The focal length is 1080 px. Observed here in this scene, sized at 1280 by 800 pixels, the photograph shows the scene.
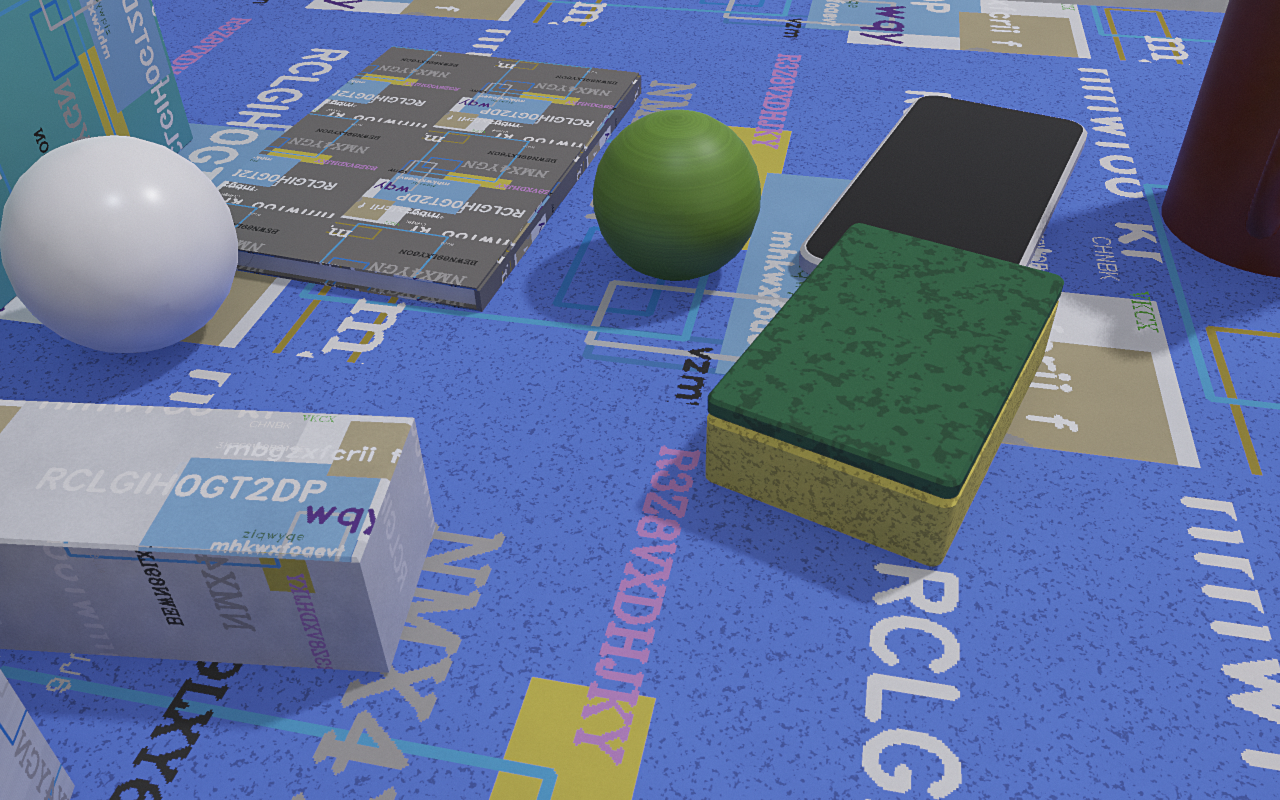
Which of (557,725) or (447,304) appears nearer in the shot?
(557,725)

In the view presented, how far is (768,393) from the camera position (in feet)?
0.919

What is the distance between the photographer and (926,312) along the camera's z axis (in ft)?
1.007

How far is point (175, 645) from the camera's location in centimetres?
25.1

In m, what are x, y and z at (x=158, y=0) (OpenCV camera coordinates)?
(-0.269, -0.224, 0.605)

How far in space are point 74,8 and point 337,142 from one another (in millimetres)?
102

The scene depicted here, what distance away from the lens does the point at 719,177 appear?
34.0 centimetres

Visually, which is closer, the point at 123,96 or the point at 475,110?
the point at 123,96

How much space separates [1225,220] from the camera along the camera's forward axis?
373mm

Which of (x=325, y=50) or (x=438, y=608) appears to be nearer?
(x=438, y=608)

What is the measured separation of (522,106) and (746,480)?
0.246 meters

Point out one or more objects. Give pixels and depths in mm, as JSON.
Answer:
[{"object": "sponge", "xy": [883, 389], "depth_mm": 281}]

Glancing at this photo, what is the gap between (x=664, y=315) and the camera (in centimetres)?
36.1

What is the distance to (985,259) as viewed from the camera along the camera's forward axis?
1.076 feet

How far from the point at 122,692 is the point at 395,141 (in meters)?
0.261

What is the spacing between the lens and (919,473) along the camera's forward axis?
25.7 centimetres

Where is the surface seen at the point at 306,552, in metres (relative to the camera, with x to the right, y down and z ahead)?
(-0.070, 0.032, 0.228)

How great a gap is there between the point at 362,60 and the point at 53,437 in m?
0.328
